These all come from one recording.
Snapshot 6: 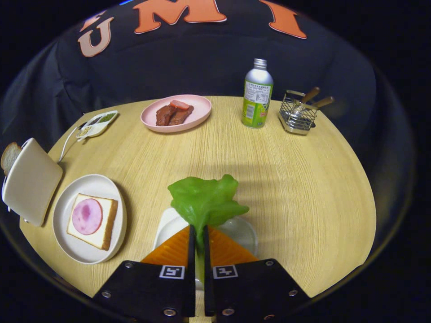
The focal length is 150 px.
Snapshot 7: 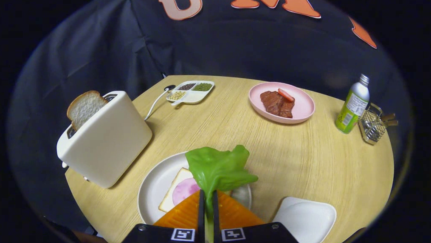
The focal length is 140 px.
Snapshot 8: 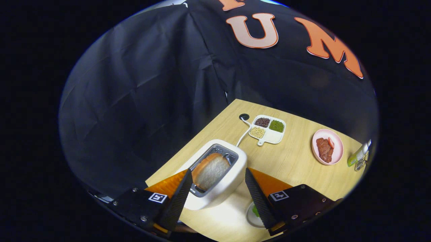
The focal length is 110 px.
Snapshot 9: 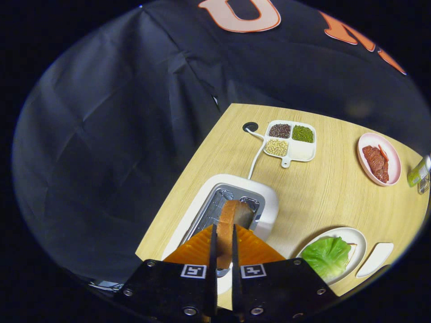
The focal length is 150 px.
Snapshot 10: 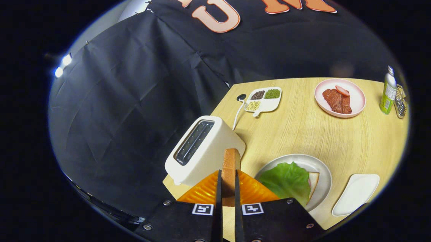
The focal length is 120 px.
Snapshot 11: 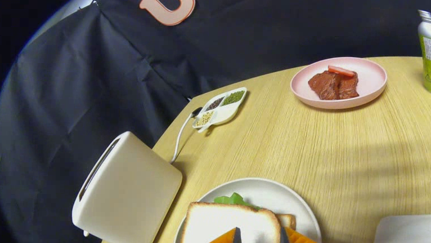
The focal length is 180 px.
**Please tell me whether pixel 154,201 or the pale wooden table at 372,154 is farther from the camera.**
Pixel 154,201

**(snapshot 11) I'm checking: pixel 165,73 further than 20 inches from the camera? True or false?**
True

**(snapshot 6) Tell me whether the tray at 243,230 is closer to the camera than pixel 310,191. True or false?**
True

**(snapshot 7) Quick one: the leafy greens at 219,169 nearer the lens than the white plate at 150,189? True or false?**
True

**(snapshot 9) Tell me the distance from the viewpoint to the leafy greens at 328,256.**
About 6.8 inches

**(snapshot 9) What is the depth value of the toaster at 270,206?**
About 6.7 inches

